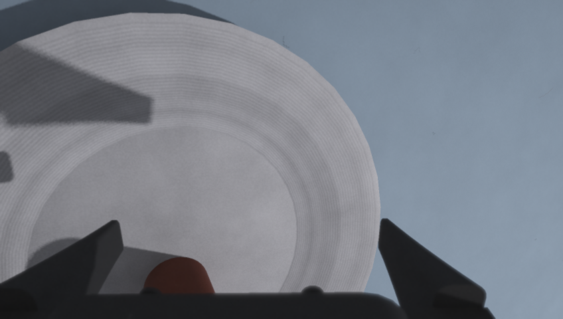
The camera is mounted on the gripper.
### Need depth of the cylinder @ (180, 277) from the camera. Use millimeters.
about 174 mm

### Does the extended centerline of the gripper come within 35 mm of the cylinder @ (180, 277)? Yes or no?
no

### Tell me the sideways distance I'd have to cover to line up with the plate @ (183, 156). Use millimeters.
left: 37 mm

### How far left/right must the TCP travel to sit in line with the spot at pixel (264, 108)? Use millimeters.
right: 3 mm

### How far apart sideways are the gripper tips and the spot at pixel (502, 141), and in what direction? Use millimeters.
right: 178 mm

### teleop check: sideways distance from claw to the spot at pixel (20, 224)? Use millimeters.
left: 101 mm

